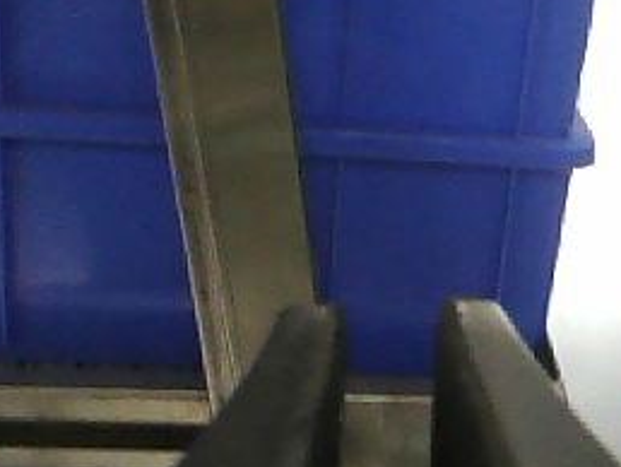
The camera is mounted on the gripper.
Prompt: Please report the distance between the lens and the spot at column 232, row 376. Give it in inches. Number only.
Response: 25.0

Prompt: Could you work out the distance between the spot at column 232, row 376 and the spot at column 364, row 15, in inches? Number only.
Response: 8.2

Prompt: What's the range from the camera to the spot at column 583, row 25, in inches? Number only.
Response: 26.4

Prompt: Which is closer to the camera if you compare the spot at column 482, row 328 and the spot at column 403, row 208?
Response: spot at column 482, row 328

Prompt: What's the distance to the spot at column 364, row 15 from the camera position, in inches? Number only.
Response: 25.6

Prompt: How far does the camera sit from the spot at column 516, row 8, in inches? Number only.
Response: 25.9

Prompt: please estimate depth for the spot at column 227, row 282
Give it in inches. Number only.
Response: 24.6

